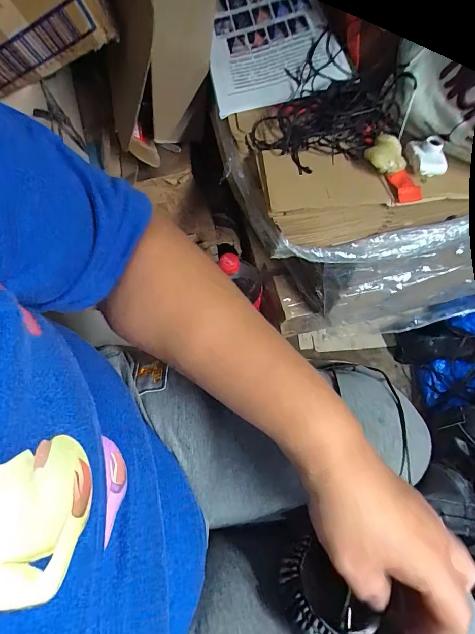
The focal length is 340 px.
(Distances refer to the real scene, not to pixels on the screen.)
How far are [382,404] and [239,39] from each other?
461 mm

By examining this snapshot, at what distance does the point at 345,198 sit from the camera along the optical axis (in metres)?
0.35

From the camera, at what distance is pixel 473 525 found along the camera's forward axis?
0.29m

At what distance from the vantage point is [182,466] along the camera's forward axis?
0.28 m

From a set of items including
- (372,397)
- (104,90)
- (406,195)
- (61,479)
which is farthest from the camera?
(104,90)

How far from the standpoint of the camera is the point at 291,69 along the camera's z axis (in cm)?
39.4

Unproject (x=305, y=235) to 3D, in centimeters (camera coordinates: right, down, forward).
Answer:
(7.4, -8.9, 37.0)

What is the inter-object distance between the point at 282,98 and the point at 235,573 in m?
0.48

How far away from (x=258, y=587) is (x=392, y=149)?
1.334ft

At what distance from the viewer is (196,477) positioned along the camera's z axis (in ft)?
0.91

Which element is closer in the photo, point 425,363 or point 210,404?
point 210,404

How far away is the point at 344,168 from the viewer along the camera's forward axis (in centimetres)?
36.8

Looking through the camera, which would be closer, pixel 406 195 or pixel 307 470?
pixel 307 470

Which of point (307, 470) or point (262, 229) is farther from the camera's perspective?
point (262, 229)

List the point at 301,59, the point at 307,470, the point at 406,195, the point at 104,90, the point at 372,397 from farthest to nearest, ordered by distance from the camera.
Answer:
the point at 104,90
the point at 301,59
the point at 406,195
the point at 372,397
the point at 307,470

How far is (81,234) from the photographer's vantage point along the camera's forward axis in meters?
0.19

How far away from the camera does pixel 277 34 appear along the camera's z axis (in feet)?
1.39

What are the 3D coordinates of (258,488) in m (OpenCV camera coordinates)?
(0.017, 0.140, 0.277)

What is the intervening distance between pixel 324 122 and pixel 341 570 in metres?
0.39

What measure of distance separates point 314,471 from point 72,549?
125mm

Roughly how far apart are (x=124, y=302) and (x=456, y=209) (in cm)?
36.6

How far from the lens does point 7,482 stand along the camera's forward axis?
0.10 m

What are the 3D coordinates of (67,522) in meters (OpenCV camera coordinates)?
(-0.062, 0.075, 0.125)
